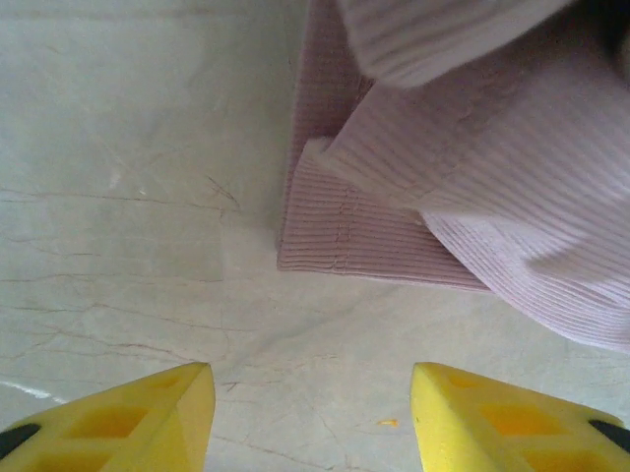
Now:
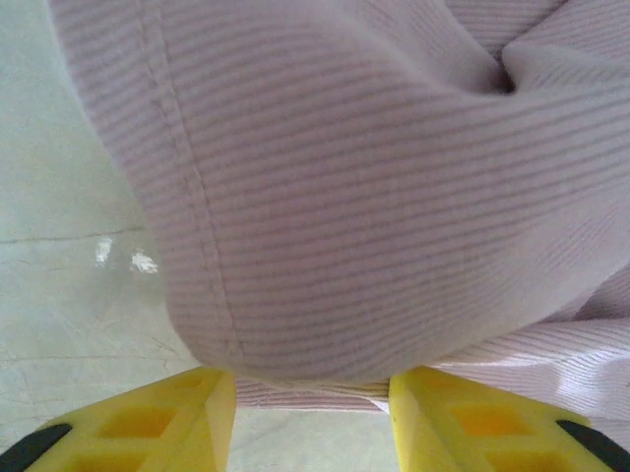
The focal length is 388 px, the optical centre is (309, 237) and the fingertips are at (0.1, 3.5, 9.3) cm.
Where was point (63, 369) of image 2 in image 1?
[100, 212]
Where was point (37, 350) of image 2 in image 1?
[70, 183]
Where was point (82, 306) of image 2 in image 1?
[124, 122]
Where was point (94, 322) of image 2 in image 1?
[138, 149]
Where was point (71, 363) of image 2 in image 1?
[110, 205]
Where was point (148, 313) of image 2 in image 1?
[206, 140]
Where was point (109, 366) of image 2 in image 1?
[155, 214]
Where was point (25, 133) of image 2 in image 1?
out of view
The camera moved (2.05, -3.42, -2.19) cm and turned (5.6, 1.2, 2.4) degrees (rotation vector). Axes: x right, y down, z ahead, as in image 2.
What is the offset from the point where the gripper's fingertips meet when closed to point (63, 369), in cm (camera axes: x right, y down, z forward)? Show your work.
Same point in image 1: (100, 212)
Lens distortion: small
Without the rotation = (100, 212) rotated by (-5.6, -1.2, -2.4) degrees = (89, 259)
Disparity in y = 259 - 369 = -110 px
Pixels from centre = 259 - 237 = 22 px
Depth = (focal length * move down - pixels from centre * move ahead) / disparity = (388 * (-3.42) - 22 * (-2.19)) / (-110) = (-1326.96 - (-48.18)) / (-110) = -1278.78 / (-110) = 11.6 cm
Right of the camera ~ -7.5 cm
Down from the camera ~ 4.0 cm
Offset = (right, down, depth) - fingertips = (-7.5, 4.0, 11.6) - (0.1, 3.5, 9.3) = (-7.6, 0.5, 2.3) cm
Between the fingers? no
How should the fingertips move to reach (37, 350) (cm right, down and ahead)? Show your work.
Same point in image 1: (70, 183)
Lens distortion: small
Without the rotation = (70, 183) rotated by (-5.6, -1.2, -2.4) degrees = (59, 231)
Disparity in y = 231 - 350 = -119 px
Pixels from centre = 231 - 237 = -6 px
Depth = (focal length * move down - pixels from centre * move ahead) / disparity = (388 * (-3.42) - (-6) * (-2.19)) / (-119) = (-1326.96 - 13.14) / (-119) = -1340.1 / (-119) = 11.3 cm
Right of the camera = (x - centre x) * depth / focal length = (37 - 309) * 11.3 / 388 = -7.9 cm
Down from the camera = (y - centre y) * depth / focal length = (350 - 237) * 11.3 / 388 = 3.3 cm
Offset = (right, down, depth) - fingertips = (-7.9, 3.3, 11.3) - (0.1, 3.5, 9.3) = (-8.0, -0.2, 2.0) cm
Between the fingers? no
